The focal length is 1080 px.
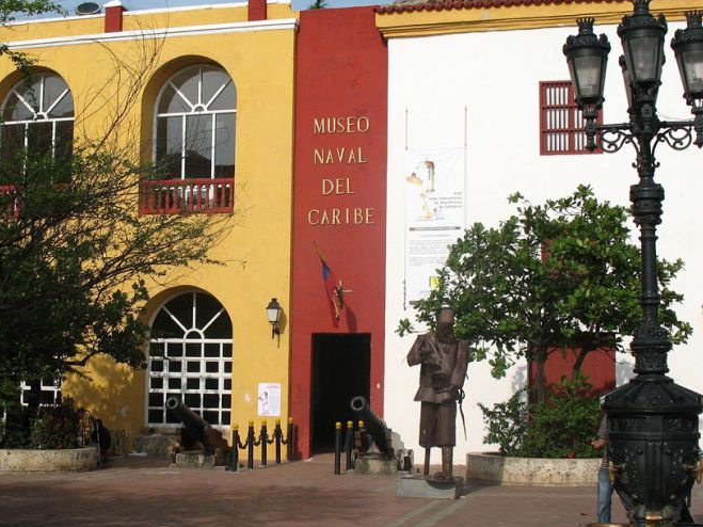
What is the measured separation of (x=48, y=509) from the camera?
40.3 feet

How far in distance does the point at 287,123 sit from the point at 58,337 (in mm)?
9382

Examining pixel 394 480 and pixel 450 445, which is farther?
pixel 394 480

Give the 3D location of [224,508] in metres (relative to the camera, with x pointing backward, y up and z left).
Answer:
(-12.49, -2.86, 1.48)

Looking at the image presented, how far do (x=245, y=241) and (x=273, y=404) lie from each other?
3.21m

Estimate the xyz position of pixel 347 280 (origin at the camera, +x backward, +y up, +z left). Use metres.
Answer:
(-20.51, -0.31, 0.09)

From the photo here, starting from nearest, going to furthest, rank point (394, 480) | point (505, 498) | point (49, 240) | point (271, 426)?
point (49, 240)
point (505, 498)
point (394, 480)
point (271, 426)

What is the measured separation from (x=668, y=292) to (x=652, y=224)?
7.99 meters

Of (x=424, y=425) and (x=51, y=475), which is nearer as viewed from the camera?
(x=424, y=425)

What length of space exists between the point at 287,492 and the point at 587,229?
5.66 m

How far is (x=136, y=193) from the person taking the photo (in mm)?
10285

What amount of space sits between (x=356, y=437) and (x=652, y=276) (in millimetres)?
10970

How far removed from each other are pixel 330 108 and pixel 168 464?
7490 millimetres

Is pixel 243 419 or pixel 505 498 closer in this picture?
pixel 505 498

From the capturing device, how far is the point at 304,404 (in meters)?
20.4

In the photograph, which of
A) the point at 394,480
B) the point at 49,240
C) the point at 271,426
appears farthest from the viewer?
the point at 271,426

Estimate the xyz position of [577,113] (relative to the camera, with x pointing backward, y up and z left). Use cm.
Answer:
(-2020, 277, -416)

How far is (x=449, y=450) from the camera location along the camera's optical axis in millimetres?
13951

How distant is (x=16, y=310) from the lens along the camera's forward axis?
8.96 m

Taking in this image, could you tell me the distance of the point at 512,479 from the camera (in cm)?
1554

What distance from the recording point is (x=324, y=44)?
21194 mm

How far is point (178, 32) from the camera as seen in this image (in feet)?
70.6

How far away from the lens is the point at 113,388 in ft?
69.5
